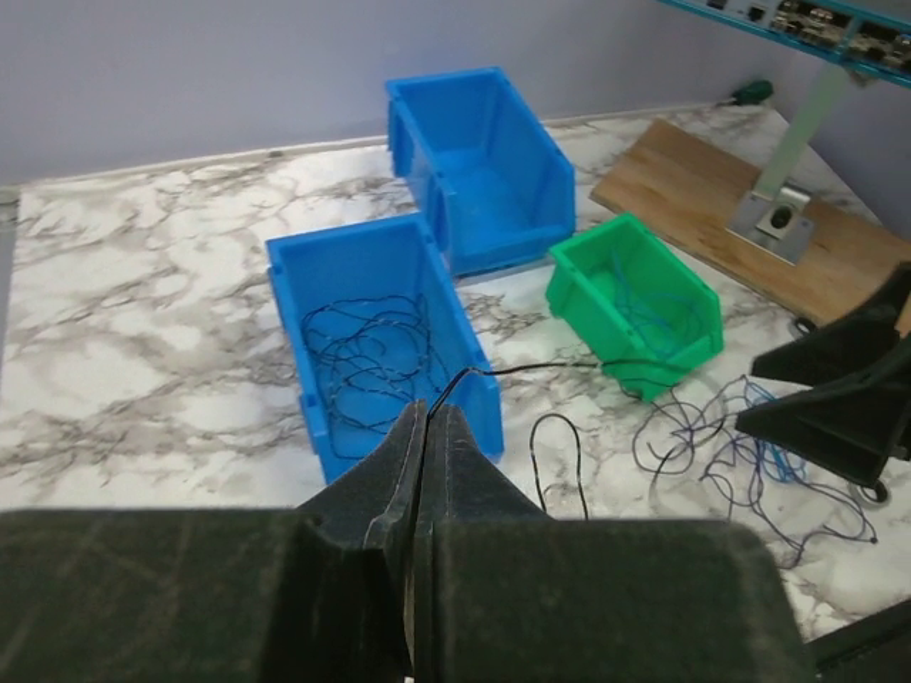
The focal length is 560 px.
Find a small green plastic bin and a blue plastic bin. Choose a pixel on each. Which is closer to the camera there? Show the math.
Small green plastic bin: at (621, 290), depth ≈ 66.4 cm
Blue plastic bin: at (491, 184), depth ≈ 74.1 cm
Compare the depths: 66.4 < 74.1
Closer to the camera: small green plastic bin
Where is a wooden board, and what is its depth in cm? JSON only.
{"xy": [685, 185], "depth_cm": 76.9}
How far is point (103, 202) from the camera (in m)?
0.655
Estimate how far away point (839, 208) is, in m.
0.801
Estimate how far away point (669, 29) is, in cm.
78.3
